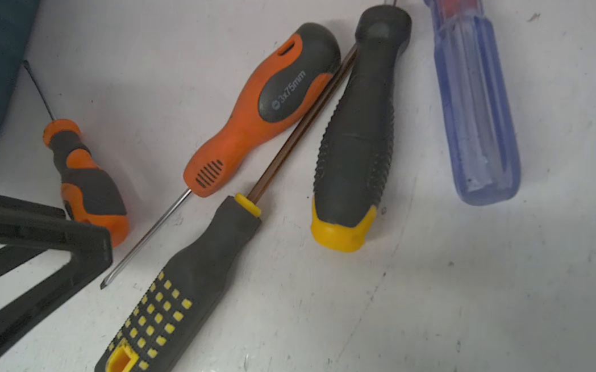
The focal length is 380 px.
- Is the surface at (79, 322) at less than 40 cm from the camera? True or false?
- True.
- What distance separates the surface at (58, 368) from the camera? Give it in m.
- Around 0.177 m.
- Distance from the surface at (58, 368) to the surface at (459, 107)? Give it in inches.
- Around 8.3 in.
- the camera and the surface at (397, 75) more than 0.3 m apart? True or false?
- False.
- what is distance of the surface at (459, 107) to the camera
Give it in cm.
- Around 13.5 cm.
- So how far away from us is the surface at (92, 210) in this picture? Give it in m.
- Around 0.167 m.
